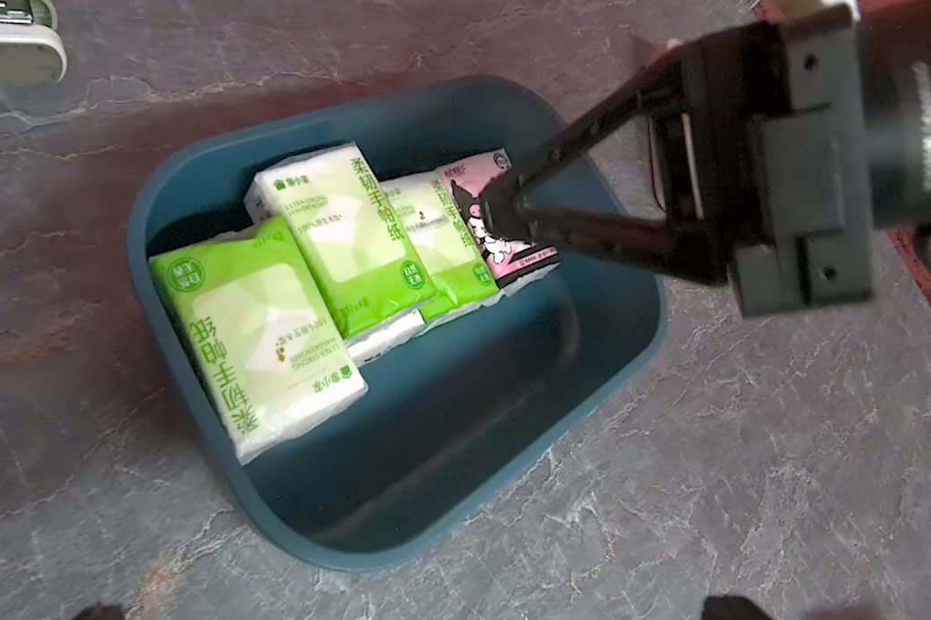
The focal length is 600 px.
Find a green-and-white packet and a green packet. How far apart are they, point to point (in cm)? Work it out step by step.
Green-and-white packet: at (419, 195), depth ≈ 31.5 cm
Green packet: at (276, 370), depth ≈ 21.2 cm
Offset in the image plane ≈ 8.9 cm
Depth offset = 31.5 - 21.2 = 10.3 cm
Total distance = √(offset in the image plane² + depth offset²) = √(8.9² + 10.3²) = 13.6 cm
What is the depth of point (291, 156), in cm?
26.6
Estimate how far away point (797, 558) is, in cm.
37.7
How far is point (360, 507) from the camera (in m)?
0.263
